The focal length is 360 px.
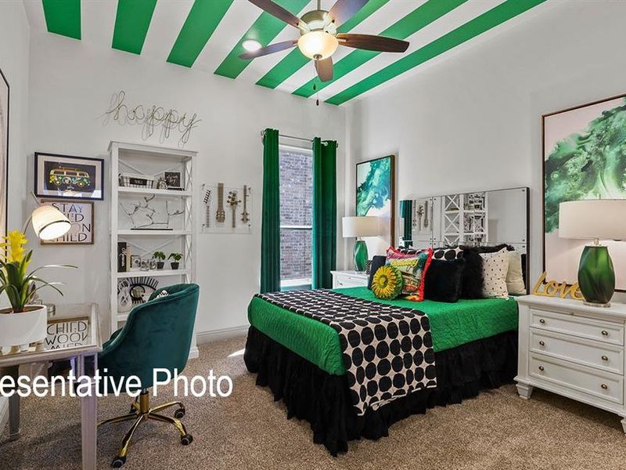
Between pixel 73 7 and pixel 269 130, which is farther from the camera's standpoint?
pixel 269 130

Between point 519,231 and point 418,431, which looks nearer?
point 418,431

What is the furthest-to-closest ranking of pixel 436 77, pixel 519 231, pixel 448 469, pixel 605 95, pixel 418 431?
pixel 436 77
pixel 519 231
pixel 605 95
pixel 418 431
pixel 448 469

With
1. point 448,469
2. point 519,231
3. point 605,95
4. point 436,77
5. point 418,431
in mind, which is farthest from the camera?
point 436,77

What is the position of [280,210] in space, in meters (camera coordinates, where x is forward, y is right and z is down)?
(4.74, -0.43, -0.32)

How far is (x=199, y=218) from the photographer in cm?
408

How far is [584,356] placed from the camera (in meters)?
2.41

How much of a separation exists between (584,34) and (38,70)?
4635mm

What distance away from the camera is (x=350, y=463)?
1938mm

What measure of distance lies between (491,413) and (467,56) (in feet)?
10.7

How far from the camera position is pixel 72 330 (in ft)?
6.42

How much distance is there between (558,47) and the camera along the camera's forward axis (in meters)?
2.98

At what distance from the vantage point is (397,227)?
14.6 ft

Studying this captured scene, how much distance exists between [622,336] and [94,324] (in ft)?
10.3

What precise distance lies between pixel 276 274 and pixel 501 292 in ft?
8.11

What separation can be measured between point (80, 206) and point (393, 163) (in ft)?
11.2

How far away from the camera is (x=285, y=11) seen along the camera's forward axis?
7.17 ft

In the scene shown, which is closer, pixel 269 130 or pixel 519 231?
pixel 519 231

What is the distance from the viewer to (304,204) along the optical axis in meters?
4.97

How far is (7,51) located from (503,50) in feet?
12.9

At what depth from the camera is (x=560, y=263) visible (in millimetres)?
2941

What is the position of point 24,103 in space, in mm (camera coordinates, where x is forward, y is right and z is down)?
(3052, -2455, -1114)

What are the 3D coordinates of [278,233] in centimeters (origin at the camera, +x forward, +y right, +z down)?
(449, -44, -2)
